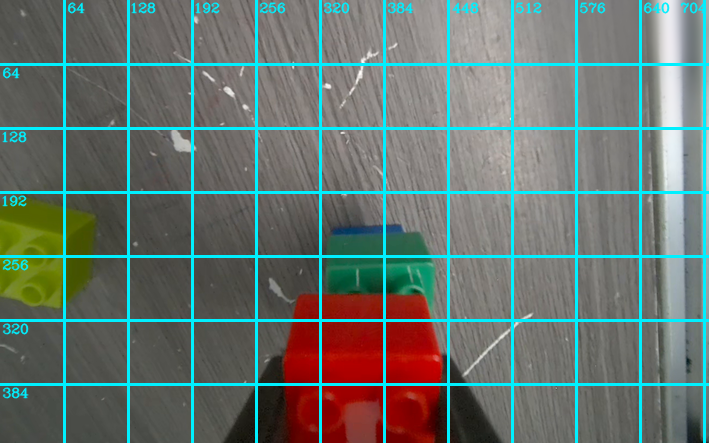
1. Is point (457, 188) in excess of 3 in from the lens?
yes
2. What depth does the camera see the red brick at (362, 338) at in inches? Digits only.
3.3
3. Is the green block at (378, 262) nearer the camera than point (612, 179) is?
yes
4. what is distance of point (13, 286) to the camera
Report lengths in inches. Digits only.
5.8
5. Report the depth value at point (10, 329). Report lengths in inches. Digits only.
7.0
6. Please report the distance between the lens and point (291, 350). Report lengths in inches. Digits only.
3.2
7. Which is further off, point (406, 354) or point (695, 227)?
point (695, 227)
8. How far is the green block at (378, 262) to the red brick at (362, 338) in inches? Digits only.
1.3
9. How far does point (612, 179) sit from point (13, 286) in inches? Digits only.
9.9
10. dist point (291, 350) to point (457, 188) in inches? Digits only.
4.2
